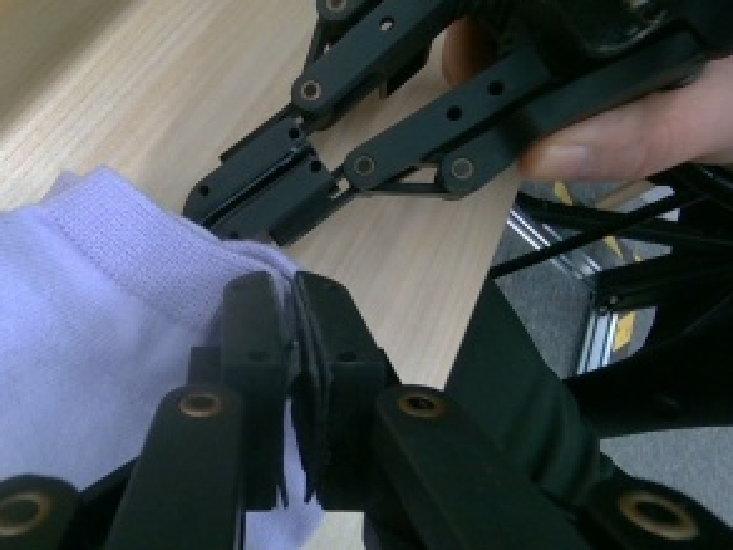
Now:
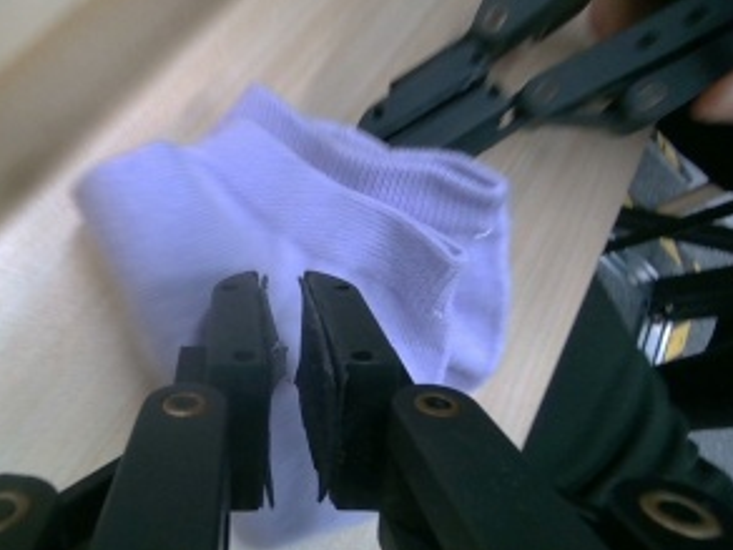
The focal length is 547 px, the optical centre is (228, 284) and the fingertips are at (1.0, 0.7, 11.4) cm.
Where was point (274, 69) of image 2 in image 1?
[108, 144]
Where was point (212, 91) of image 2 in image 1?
[36, 174]
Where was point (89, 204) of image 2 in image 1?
out of view
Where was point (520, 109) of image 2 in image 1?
[349, 179]
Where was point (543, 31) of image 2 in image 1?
[385, 88]
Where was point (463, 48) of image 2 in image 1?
[284, 123]
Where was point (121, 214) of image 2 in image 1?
out of view
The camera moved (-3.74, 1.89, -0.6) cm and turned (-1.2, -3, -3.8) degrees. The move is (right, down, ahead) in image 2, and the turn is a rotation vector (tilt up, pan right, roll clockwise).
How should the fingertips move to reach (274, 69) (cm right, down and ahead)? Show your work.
In image 1: (108, 144)
Lens distortion: small
Without the rotation = (108, 144) rotated by (1.2, 3, 3.8) degrees = (147, 126)
Disparity in x = 147 − 274 = -127 px
Pixels from centre = 147 − 228 = -81 px
Depth = (focal length × move right − pixels from centre × move ahead) / disparity = (547 × (-3.74) − (-81) × (-0.6)) / (-127) = (-2045.78 − 48.6) / (-127) = -2094.38 / (-127) = 16.5 cm
Right of the camera = (x − centre x) × depth / focal length = (274 − 228) × 16.5 / 547 = 1.4 cm
Down from the camera = (y − centre y) × depth / focal length = (69 − 284) × 16.5 / 547 = -6.5 cm
From the fingertips = (right, down, depth) − fingertips = (1.4, -6.5, 16.5) − (1.0, 0.7, 11.4) = (0.4, -7.2, 5.1) cm
If I closed now, would that point be between the fingertips? no
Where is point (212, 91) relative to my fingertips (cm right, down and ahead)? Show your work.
In image 1: (36, 174)
Lens distortion: small
Without the rotation = (36, 174) rotated by (1.2, 3, 3.8) degrees = (75, 153)
Disparity in x = 75 − 212 = -137 px
Pixels from centre = 75 − 228 = -153 px
Depth = (focal length × move right − pixels from centre × move ahead) / disparity = (547 × (-3.74) − (-153) × (-0.6)) / (-137) = (-2045.78 − 91.8) / (-137) = -2137.58 / (-137) = 15.6 cm
Right of the camera = (x − centre x) × depth / focal length = (212 − 228) × 15.6 / 547 = -0.5 cm
Down from the camera = (y − centre y) × depth / focal length = (91 − 284) × 15.6 / 547 = -5.5 cm
From the fingertips = (right, down, depth) − fingertips = (-0.5, -5.5, 15.6) − (1.0, 0.7, 11.4) = (-1.5, -6.2, 4.2) cm
If I closed now, would that point be between the fingertips? no
